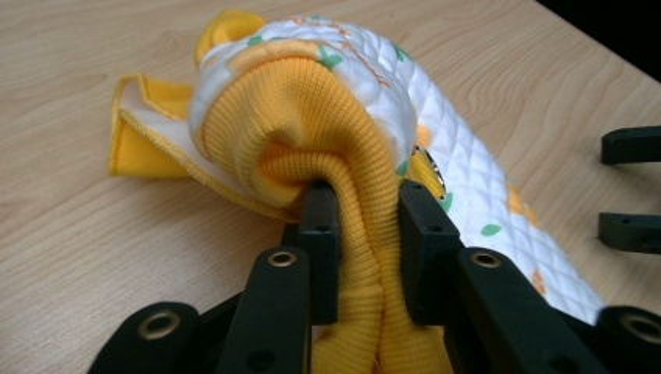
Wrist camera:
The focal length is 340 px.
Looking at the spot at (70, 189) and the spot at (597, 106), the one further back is the spot at (597, 106).
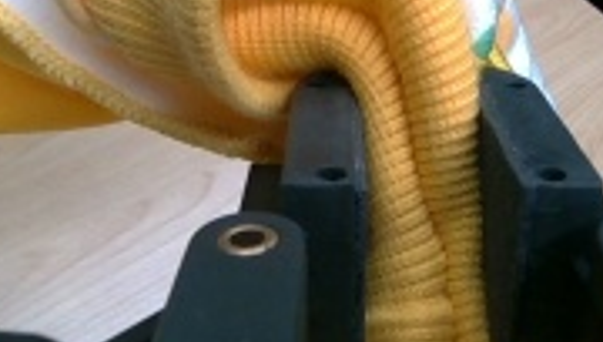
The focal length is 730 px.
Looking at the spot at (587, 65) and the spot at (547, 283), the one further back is the spot at (587, 65).
